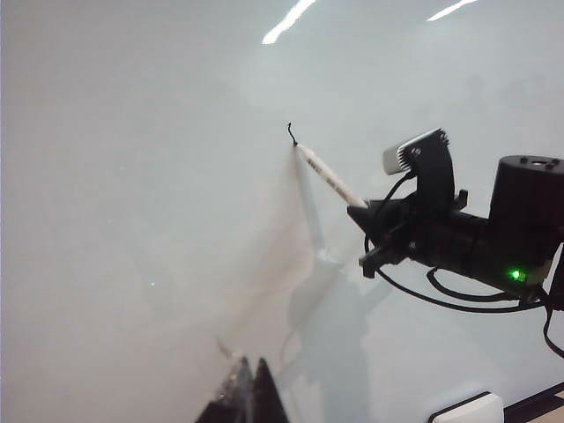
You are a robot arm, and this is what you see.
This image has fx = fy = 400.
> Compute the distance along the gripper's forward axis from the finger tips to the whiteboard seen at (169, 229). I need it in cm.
Approx. 35.5 cm.
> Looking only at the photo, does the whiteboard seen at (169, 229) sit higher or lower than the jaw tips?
Higher.
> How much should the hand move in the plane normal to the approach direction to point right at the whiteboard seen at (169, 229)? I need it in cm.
Left: 14.2 cm; down: 17.8 cm.
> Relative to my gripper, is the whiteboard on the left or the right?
Left.
